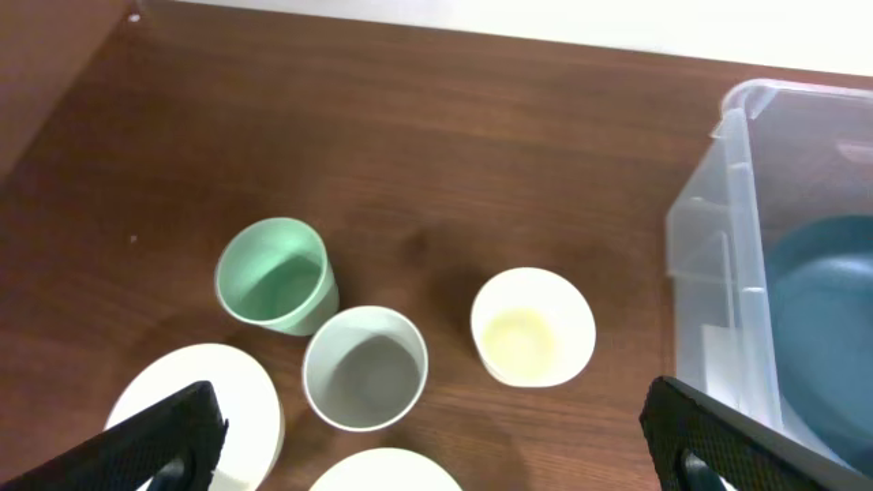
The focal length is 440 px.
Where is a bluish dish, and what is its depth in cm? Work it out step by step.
Location: (820, 261)
Opposite edges: (819, 221), (819, 437)
Span in pixels = 437 − 221 = 216 px
Actual span ≈ 15.9 cm
Distance from the camera = focal length × actual span ÷ span in pixels = 440 × 15.9 ÷ 216 = 32.4 cm
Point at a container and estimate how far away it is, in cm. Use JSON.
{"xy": [783, 175], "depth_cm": 34.7}
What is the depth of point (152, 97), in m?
0.499
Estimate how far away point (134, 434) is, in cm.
7.0
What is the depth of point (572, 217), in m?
0.411
